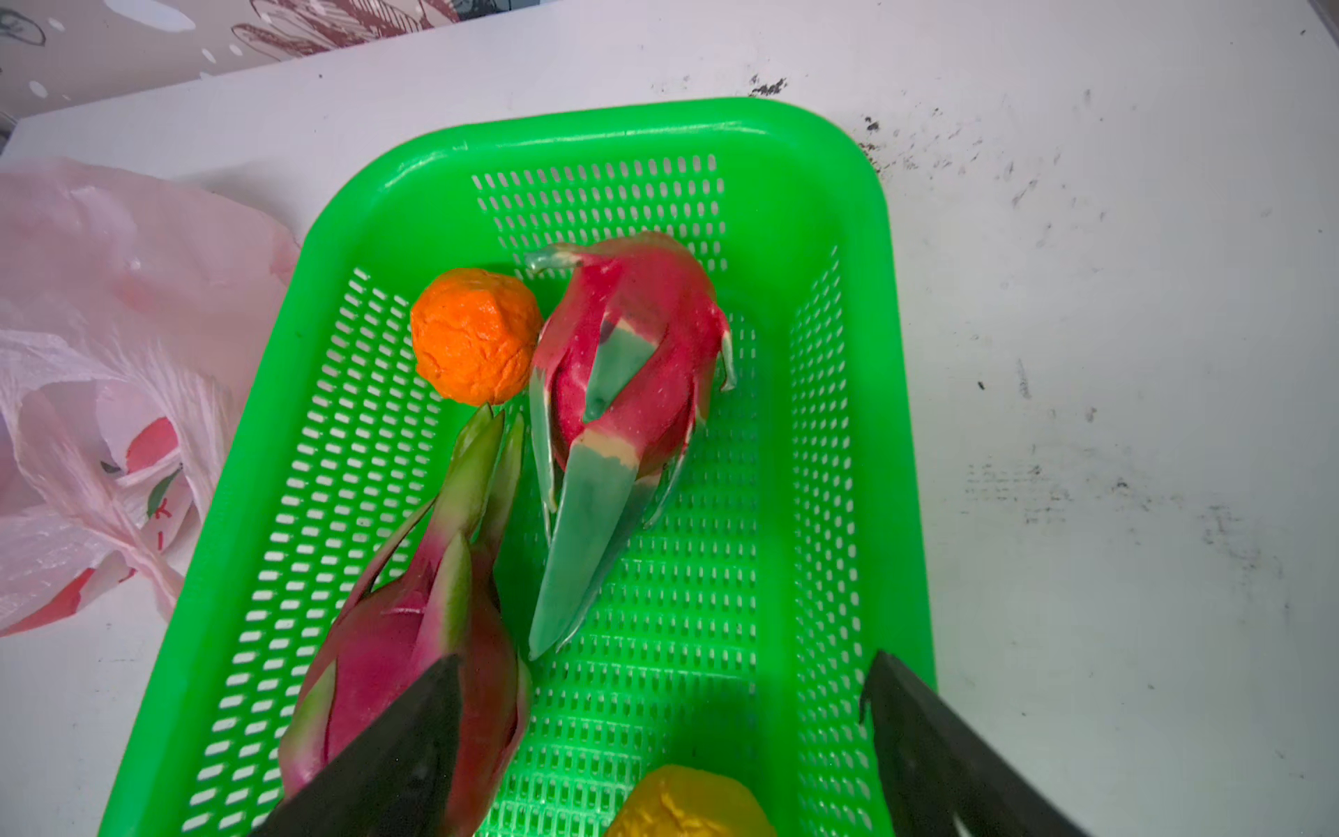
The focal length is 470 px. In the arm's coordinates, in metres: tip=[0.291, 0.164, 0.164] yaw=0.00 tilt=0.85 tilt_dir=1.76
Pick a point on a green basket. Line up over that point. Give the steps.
Green basket: pixel (616, 119)
Going straight down, the gripper lands at: (725, 633)
Offset right in the image ≈ -0.033 m
Offset up in the image ≈ 0.216 m
Image right, in the arm's axes = (cos(yaw), sin(yaw)) = (cos(0.00), sin(0.00)) = (1.000, 0.000)
Image up, in the arm's axes = (-sin(yaw), cos(yaw)) = (0.000, 1.000)
Move = offset right × image right + offset up × image up = -0.033 × (1.000, 0.000) + 0.216 × (0.000, 1.000) = (-0.033, 0.216) m
Goal = tip + move = (0.291, 0.164) + (-0.033, 0.216) = (0.258, 0.380) m
Length of the move = √((-0.033)² + 0.216²) = 0.219 m
Lined up to begin with (within 0.02 m)? 0.219 ≥ 0.02, so no
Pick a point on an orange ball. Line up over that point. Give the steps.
Orange ball: pixel (475, 333)
Going straight down, the gripper lands at: (725, 633)
Offset right in the image ≈ -0.112 m
Offset up in the image ≈ 0.132 m
Image right, in the arm's axes = (cos(yaw), sin(yaw)) = (cos(0.00), sin(0.00)) = (1.000, 0.000)
Image up, in the arm's axes = (-sin(yaw), cos(yaw)) = (0.000, 1.000)
Move = offset right × image right + offset up × image up = -0.112 × (1.000, 0.000) + 0.132 × (0.000, 1.000) = (-0.112, 0.132) m
Goal = tip + move = (0.291, 0.164) + (-0.112, 0.132) = (0.179, 0.296) m
Length of the move = √((-0.112)² + 0.132²) = 0.173 m
Lined up to begin with (within 0.02 m)? 0.173 ≥ 0.02, so no
